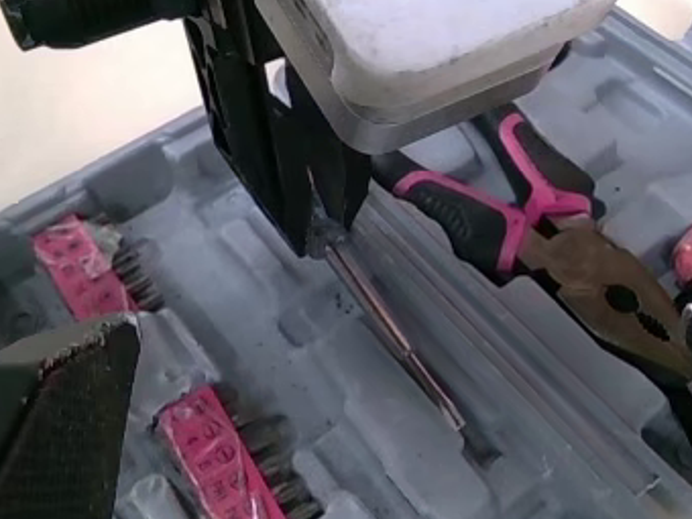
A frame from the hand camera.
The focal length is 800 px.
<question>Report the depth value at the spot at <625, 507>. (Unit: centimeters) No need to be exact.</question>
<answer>I'd say 19 centimeters.</answer>
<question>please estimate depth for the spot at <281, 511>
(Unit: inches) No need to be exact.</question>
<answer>About 8 inches.</answer>
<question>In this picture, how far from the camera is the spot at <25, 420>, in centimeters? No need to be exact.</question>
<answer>The camera is 7 centimeters from the spot at <25, 420>.</answer>
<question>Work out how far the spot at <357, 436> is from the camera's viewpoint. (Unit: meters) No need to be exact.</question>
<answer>Roughly 0.21 meters from the viewpoint.</answer>
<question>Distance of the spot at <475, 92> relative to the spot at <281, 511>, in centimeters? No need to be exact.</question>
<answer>roughly 12 centimeters</answer>
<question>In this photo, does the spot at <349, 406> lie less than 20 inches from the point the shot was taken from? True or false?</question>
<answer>True.</answer>
